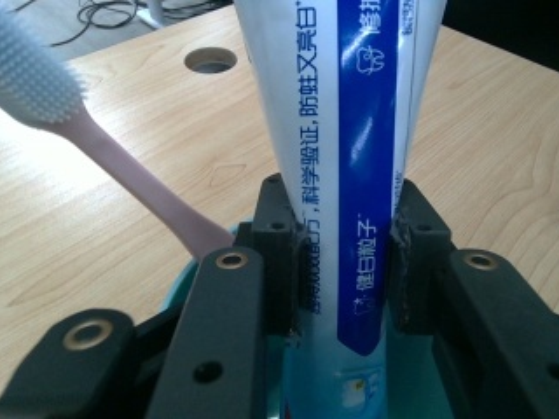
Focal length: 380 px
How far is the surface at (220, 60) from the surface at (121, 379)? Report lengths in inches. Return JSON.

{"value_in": 14.7}

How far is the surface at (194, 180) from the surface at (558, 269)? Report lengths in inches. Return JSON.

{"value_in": 9.4}

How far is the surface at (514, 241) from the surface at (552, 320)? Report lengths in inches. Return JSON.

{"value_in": 8.1}

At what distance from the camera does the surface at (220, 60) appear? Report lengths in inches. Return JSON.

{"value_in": 15.2}

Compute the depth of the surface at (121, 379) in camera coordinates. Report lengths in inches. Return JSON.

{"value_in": 2.3}

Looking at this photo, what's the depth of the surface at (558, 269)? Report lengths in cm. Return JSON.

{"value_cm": 21.8}

